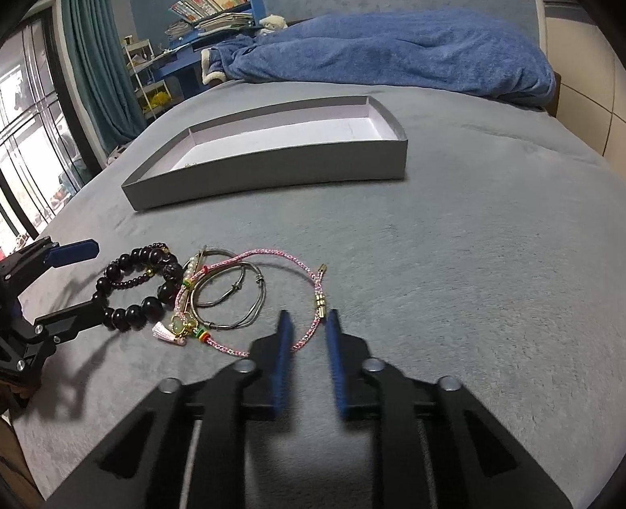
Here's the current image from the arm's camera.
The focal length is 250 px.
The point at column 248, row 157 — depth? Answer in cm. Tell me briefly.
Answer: The depth is 18.6 cm.
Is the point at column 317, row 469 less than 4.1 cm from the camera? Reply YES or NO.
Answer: NO
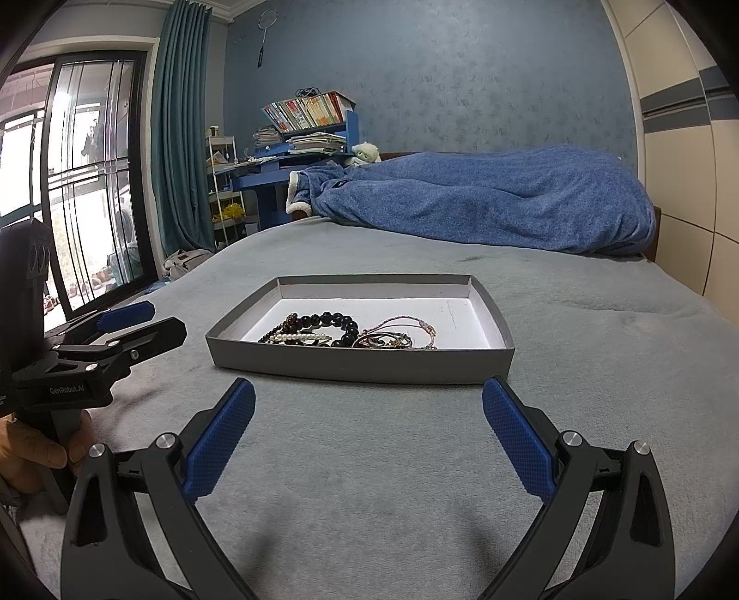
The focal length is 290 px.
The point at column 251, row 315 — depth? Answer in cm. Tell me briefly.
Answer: The depth is 34.3 cm.
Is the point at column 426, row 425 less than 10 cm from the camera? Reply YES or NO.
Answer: NO
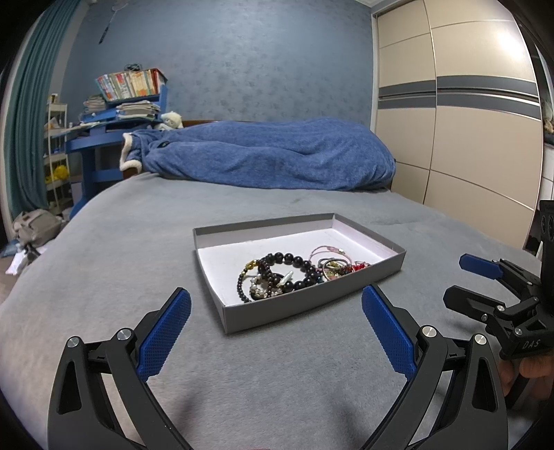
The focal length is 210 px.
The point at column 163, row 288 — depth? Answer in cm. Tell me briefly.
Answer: The depth is 22.6 cm.
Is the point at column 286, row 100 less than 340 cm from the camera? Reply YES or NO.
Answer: YES
